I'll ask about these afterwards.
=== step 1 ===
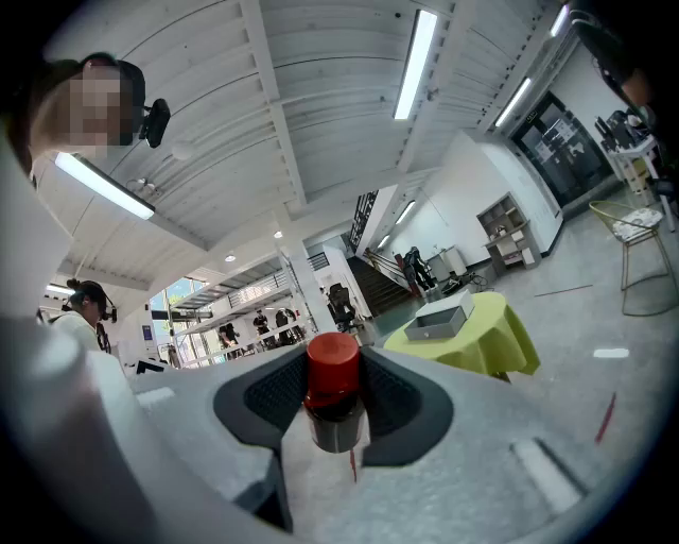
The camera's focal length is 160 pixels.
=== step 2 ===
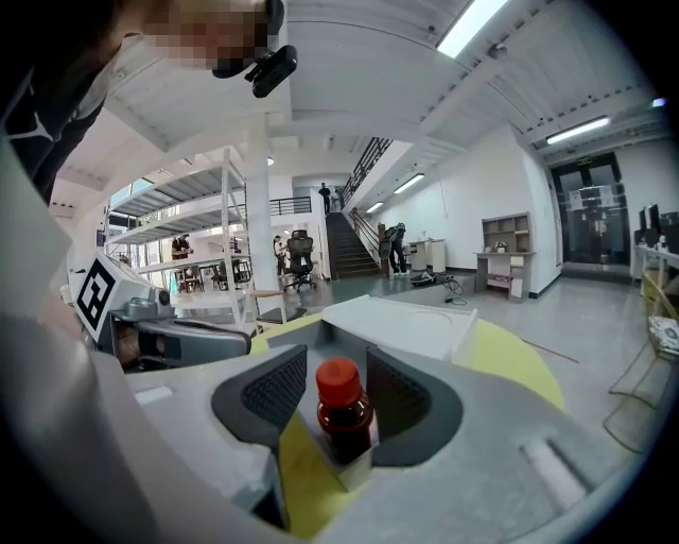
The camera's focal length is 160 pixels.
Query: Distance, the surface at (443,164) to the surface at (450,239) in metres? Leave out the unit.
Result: 1.8
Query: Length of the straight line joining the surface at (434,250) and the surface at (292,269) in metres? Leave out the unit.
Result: 3.1
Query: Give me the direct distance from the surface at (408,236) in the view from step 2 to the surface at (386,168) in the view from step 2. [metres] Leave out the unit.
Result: 2.3
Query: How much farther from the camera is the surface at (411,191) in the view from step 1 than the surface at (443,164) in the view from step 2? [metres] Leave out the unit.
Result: 1.1
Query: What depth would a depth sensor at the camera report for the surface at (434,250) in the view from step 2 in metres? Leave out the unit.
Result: 3.3
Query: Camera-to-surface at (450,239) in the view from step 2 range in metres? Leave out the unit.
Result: 3.2
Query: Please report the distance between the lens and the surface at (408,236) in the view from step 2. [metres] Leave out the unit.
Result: 4.7
